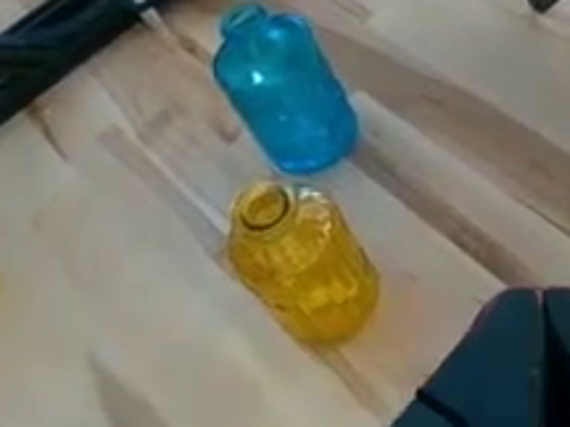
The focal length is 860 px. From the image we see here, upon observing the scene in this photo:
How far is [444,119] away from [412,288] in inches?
4.80

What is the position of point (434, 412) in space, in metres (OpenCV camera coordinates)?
(0.013, 0.017, 0.071)

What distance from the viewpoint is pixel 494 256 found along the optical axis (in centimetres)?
47.0

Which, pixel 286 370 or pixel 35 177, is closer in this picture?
pixel 286 370

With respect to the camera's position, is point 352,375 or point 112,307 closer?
point 352,375

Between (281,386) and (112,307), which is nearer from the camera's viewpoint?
(281,386)

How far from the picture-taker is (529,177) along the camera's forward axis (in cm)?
48.9

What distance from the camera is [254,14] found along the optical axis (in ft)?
1.653

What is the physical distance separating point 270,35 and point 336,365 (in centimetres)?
19.0

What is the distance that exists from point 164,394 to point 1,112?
308mm

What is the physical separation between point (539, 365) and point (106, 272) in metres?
0.521

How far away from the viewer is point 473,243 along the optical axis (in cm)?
48.0

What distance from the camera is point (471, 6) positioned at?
0.588 m

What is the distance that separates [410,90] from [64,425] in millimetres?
291

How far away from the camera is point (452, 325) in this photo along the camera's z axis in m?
0.457

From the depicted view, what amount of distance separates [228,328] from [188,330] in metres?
0.026

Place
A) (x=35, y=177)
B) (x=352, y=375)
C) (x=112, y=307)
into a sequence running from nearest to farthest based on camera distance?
(x=352, y=375)
(x=112, y=307)
(x=35, y=177)

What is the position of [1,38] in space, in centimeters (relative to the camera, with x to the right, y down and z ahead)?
(-21.0, -13.4, 69.8)

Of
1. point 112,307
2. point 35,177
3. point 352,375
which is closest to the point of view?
point 352,375

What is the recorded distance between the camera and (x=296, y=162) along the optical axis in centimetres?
55.2

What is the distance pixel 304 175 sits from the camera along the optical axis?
561mm

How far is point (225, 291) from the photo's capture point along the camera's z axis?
53.5 centimetres

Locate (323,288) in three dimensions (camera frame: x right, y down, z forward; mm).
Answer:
(21, 38, 445)
